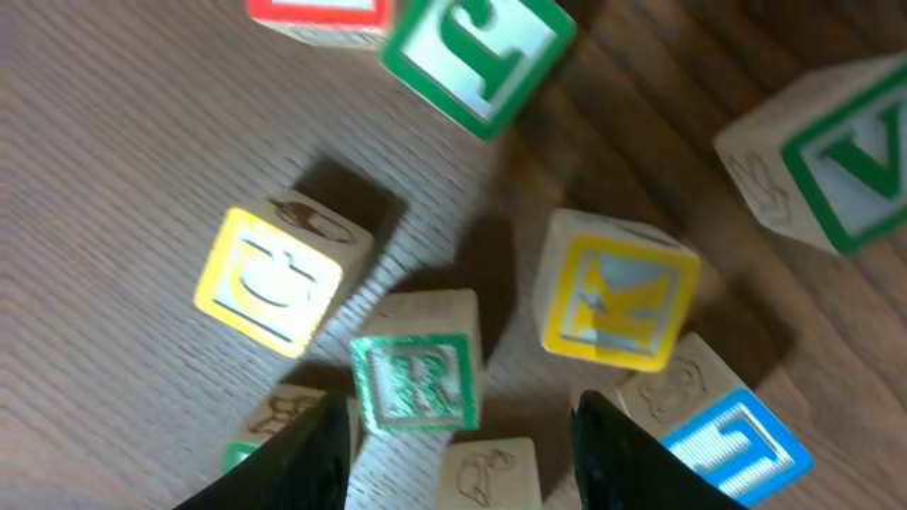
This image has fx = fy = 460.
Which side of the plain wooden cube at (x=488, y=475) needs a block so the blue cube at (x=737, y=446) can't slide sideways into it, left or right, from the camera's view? right
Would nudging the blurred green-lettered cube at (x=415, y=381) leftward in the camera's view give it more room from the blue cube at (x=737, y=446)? yes
